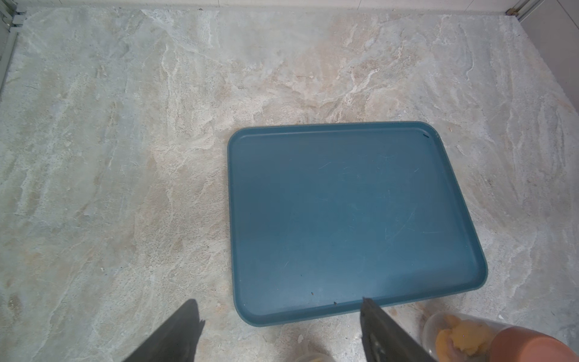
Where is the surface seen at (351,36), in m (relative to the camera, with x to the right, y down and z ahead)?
(0.147, -0.299, 0.422)

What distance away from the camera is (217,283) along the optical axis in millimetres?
261

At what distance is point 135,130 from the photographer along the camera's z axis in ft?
1.01

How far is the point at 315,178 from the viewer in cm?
31.5

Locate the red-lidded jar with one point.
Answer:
(529, 346)

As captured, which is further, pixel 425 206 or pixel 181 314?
pixel 425 206

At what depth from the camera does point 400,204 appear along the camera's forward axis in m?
0.32

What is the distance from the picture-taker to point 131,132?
1.008 feet

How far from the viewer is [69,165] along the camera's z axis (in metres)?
0.28

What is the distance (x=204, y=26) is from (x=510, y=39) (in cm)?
70.0

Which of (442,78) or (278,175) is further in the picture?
(442,78)

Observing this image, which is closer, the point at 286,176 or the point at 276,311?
the point at 276,311

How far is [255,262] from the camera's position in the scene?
27.0 centimetres

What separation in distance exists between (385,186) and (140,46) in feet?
1.56

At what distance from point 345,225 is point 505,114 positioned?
42.2 centimetres

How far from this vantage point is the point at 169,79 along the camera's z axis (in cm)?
34.1

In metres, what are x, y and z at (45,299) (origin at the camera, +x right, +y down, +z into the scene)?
(-0.277, 0.120, 0.236)

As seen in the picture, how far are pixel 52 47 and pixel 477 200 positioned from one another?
75.1cm
